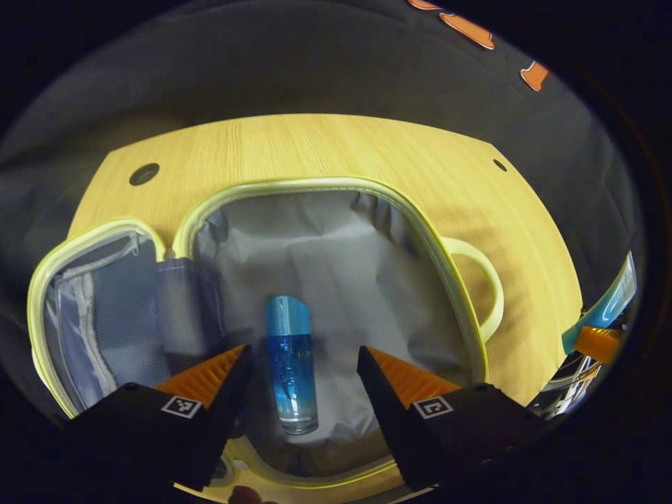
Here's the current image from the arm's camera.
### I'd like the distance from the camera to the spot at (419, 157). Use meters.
0.401 m

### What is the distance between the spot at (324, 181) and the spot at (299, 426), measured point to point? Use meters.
0.251 m

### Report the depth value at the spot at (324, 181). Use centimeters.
20.9 cm

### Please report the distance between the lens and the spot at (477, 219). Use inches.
13.8 in

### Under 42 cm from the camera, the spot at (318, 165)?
Yes

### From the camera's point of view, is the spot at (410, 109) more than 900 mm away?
No

